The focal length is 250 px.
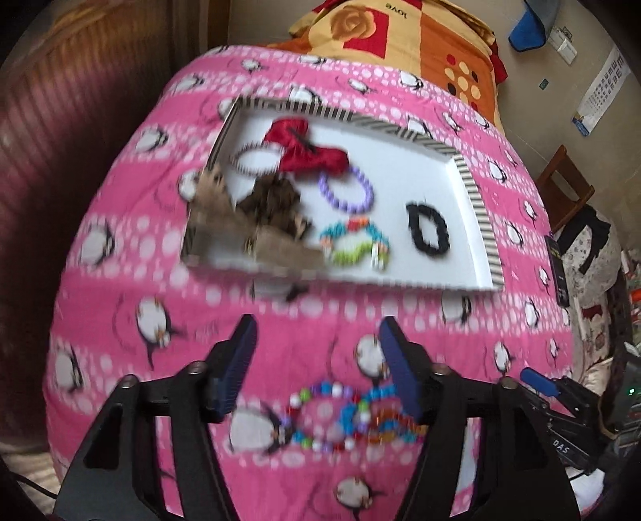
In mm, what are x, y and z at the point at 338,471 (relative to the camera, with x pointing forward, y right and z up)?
(155, 18, -180)

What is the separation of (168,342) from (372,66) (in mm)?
526

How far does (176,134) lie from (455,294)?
0.382 meters

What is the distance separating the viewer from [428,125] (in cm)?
34.6

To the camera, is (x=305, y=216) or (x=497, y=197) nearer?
(x=305, y=216)

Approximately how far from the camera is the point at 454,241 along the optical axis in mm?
279

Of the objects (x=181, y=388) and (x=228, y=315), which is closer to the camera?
(x=181, y=388)

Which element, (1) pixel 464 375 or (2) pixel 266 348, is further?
(1) pixel 464 375

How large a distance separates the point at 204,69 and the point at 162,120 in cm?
14.6

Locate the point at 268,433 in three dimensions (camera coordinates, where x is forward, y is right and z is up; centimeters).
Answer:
(16.0, -3.9, -13.6)

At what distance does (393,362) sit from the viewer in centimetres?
9.4

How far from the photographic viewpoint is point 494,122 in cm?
43.5

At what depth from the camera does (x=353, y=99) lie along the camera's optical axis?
32.9 cm

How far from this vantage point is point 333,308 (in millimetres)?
212

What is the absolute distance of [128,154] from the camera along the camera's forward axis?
0.212m

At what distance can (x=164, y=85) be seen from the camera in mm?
388

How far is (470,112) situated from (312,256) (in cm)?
49.9
